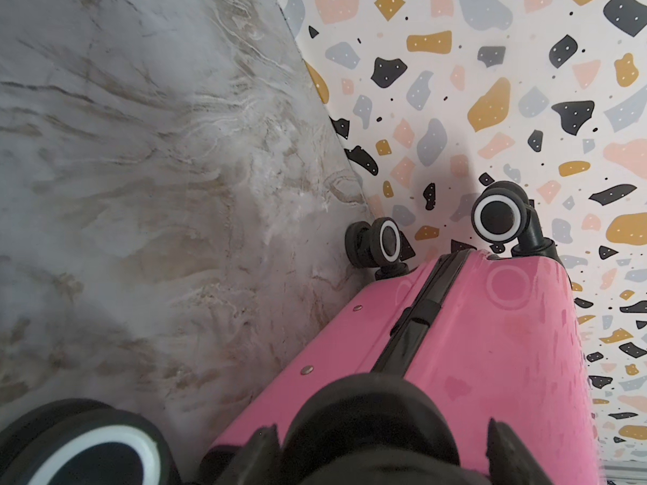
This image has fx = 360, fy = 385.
Please tell me whether the spot at pixel (439, 94) or the spot at pixel (13, 205) is farther from the camera. Answer in a sentence.
Between the spot at pixel (439, 94) and the spot at pixel (13, 205), the greater distance from the camera belongs to the spot at pixel (439, 94).
Please tell me whether the spot at pixel (32, 272) or the spot at pixel (136, 218) is farther from the camera. Answer in a sentence.
Between the spot at pixel (32, 272) and the spot at pixel (136, 218), the greater distance from the camera belongs to the spot at pixel (136, 218).
Please tell me whether the spot at pixel (610, 91) or the spot at pixel (308, 70) is farther from the camera. Answer in a sentence.
Between the spot at pixel (610, 91) and the spot at pixel (308, 70), the greater distance from the camera belongs to the spot at pixel (308, 70).
How far off is the spot at pixel (346, 244) from whoever took this picture? Answer in a sentence.
The camera is separated from the spot at pixel (346, 244) by 426 millimeters.
Give an estimate of the distance between the spot at pixel (439, 94) and the spot at pixel (308, 70). Answer in a sentence.
The straight-line distance between the spot at pixel (439, 94) and the spot at pixel (308, 70) is 159 millimeters.
